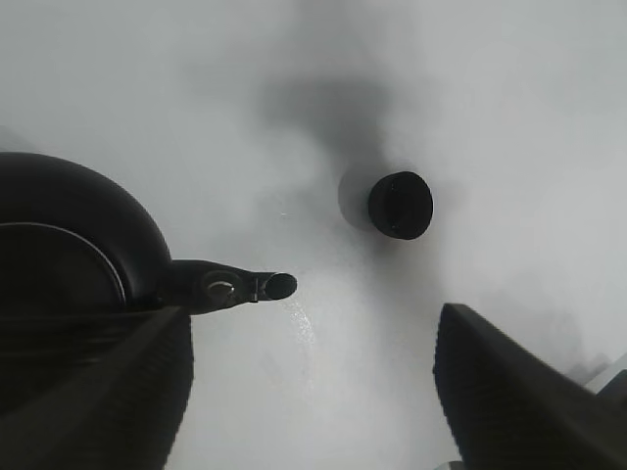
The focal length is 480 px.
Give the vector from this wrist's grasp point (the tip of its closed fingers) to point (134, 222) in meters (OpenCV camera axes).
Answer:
(-0.081, -0.028, 0.100)

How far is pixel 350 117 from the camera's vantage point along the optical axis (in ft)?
1.234

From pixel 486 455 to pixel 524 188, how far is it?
1.363 feet

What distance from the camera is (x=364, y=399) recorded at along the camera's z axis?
368mm

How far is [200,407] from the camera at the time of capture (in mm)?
305

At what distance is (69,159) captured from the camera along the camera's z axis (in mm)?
277

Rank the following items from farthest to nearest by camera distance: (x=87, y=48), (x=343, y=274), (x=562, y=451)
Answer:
(x=343, y=274) > (x=87, y=48) > (x=562, y=451)

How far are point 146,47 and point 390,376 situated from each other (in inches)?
11.58

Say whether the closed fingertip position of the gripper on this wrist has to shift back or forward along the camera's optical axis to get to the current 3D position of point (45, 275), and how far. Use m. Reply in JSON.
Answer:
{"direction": "forward", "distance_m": 0.075}

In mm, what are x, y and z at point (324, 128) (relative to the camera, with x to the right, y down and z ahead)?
(10, -64, 364)

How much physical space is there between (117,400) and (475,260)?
0.395 metres

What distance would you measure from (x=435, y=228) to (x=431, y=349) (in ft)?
0.328

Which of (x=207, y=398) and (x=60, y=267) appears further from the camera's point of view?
(x=207, y=398)

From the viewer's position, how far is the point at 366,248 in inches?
14.81

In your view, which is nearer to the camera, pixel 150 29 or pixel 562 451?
pixel 562 451

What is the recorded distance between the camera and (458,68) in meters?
0.436

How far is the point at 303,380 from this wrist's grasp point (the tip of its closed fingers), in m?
0.238

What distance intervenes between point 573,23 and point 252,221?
422mm

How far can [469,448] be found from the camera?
104 millimetres

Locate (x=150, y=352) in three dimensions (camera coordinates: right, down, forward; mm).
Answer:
(-31, 27, 95)

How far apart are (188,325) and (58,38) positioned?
0.233m

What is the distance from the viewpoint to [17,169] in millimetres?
195

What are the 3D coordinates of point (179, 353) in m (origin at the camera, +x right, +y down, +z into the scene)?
(-0.031, 0.033, 0.113)

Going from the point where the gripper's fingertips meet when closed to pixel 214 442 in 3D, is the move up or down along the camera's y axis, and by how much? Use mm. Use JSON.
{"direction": "down", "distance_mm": 113}

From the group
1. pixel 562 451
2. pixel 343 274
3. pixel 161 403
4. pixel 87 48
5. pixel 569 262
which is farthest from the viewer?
pixel 569 262

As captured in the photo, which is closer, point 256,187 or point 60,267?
point 60,267

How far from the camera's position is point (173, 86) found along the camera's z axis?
31.0 centimetres
